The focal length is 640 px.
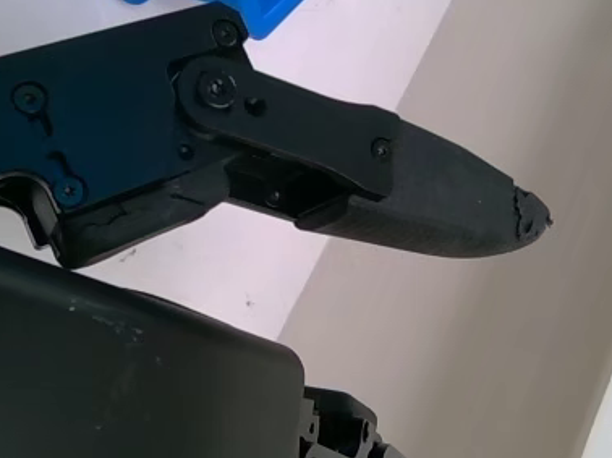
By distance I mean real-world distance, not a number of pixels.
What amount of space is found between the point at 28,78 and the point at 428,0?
53.5cm

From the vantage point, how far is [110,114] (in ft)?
0.25

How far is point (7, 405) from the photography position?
58mm

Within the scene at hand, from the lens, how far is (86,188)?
0.244 ft

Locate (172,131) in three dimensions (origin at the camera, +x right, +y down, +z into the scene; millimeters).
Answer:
(-17, -13, 81)

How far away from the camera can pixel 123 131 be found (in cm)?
7.7

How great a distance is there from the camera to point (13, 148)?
0.07 meters

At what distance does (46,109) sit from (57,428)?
0.04m

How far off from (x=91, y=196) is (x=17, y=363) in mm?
23

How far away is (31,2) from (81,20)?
0.082 ft

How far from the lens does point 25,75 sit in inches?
2.80

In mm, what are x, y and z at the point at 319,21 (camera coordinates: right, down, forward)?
(9, -134, 407)

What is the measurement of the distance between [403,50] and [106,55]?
49.7cm

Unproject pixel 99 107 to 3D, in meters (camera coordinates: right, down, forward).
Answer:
(-0.025, -0.015, 0.076)

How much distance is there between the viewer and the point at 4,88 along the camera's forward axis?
0.07 meters

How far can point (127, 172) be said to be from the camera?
0.253ft

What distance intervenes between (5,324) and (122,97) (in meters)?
0.03

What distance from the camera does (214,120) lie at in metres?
0.08
